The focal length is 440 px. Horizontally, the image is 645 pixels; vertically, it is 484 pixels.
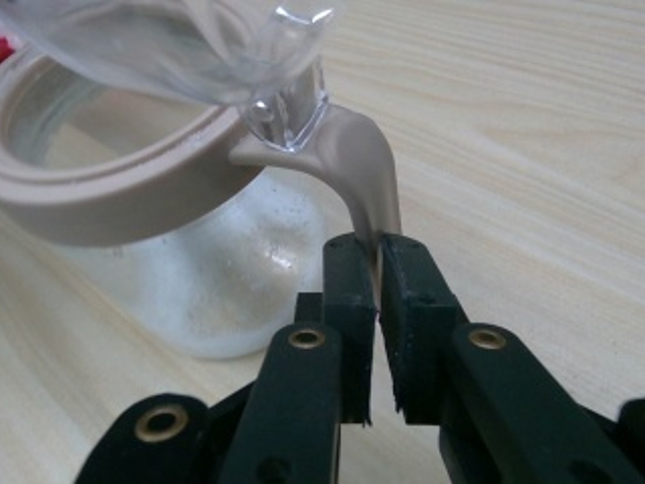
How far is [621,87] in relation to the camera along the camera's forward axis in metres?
0.206

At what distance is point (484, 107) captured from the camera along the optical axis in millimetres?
213

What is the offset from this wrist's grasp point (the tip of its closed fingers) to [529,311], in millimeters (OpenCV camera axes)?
(61, 18, 40)

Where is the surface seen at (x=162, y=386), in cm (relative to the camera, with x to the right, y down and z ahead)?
(-5.7, 5.2, 15.8)

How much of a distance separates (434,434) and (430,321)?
0.078 m

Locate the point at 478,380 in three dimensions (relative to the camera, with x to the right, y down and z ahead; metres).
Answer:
(0.022, 0.019, 0.060)

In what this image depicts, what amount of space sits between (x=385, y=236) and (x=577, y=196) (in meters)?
0.120

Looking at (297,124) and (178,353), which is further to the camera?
(178,353)

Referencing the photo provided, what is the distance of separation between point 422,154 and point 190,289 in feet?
0.386

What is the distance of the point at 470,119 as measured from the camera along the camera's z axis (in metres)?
0.209

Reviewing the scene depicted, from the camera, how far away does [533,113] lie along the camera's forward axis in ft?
0.673

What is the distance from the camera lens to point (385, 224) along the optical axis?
0.327 ft

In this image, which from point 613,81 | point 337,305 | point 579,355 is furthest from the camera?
point 613,81

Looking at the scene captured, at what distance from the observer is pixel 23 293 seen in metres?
0.192

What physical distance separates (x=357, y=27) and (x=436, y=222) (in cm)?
15.7

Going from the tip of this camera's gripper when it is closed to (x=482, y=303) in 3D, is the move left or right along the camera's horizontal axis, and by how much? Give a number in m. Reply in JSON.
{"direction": "right", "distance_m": 0.046}

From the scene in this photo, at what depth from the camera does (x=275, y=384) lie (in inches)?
2.36

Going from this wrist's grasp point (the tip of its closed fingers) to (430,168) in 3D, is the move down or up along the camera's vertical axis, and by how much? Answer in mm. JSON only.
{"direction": "up", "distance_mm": 39}

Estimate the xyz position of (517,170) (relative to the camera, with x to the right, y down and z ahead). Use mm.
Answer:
(84, -31, 188)

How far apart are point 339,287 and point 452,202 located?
118mm

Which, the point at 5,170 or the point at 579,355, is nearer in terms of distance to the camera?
the point at 5,170

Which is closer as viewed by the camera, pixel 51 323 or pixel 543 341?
pixel 543 341

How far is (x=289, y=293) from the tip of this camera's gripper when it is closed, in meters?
0.059

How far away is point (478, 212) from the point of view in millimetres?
178

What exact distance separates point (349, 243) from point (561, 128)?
151mm

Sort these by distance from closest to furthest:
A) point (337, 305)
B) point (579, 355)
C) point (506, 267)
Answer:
1. point (337, 305)
2. point (579, 355)
3. point (506, 267)

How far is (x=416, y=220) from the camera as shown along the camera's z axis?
0.181 meters
